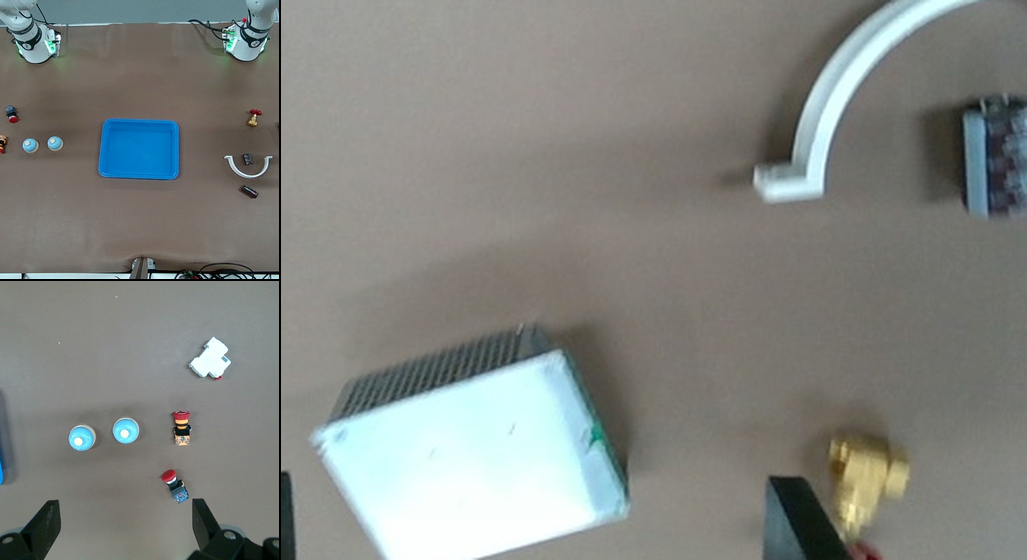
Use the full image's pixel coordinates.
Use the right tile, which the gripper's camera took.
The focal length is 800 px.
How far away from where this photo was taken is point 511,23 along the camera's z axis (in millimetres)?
340

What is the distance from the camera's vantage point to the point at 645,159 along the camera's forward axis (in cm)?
37.1

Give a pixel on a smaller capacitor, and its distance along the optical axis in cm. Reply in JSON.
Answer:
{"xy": [1001, 151], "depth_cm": 35.8}

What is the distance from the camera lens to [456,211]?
0.375 m

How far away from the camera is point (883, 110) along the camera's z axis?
0.370m

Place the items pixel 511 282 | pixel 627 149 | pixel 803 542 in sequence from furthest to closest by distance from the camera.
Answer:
1. pixel 511 282
2. pixel 627 149
3. pixel 803 542

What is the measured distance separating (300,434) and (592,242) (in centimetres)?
19.4

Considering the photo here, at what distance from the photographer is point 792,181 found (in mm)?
355

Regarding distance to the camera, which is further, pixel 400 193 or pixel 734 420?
pixel 734 420

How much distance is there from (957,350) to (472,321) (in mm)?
248

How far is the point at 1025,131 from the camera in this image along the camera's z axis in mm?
354

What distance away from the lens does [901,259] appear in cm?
40.3

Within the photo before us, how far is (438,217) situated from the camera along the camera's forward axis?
376 mm

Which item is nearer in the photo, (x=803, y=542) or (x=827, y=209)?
(x=803, y=542)

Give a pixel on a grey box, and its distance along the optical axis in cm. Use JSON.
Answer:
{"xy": [474, 464], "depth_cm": 39.3}

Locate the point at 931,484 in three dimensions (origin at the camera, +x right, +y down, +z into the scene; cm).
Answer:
(15.1, 11.1, 46.4)

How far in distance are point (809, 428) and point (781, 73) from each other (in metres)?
0.193

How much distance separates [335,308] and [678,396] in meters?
0.182

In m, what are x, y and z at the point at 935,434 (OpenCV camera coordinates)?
(0.149, 0.082, 0.449)
